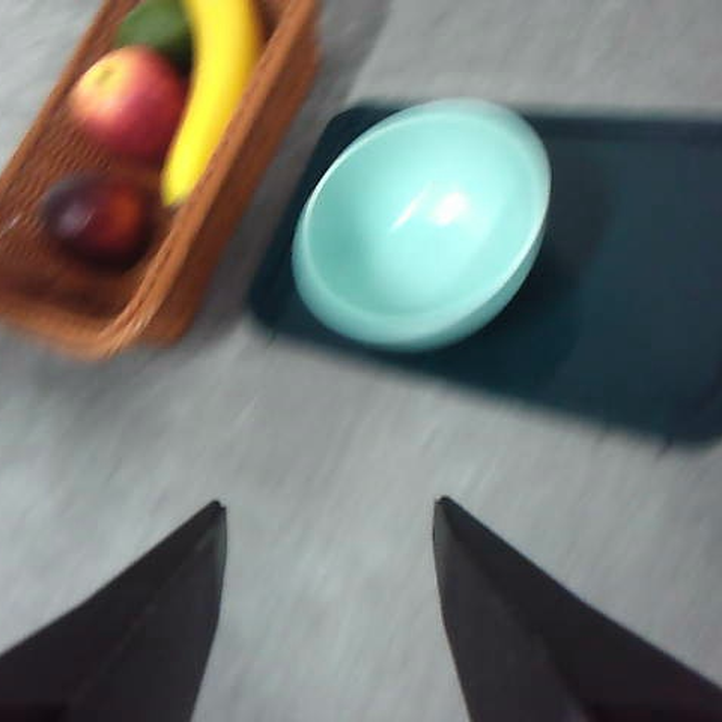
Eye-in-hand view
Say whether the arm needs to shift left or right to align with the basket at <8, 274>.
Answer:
left
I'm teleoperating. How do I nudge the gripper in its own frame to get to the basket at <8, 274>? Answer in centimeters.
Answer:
22.5 to the left, then 4.6 down, then 36.7 forward
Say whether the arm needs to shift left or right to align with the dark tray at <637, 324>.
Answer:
right
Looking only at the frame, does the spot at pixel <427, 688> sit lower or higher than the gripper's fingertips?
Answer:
lower
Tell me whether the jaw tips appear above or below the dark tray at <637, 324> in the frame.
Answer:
below
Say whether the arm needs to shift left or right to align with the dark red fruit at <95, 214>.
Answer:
left
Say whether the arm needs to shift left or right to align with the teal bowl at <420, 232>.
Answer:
right
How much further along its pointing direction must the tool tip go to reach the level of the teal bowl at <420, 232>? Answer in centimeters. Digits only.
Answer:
27.1
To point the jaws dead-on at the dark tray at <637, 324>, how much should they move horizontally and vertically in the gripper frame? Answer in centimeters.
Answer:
14.1 to the right, then 2.6 down
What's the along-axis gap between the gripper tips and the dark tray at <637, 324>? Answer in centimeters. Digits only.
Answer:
19.2
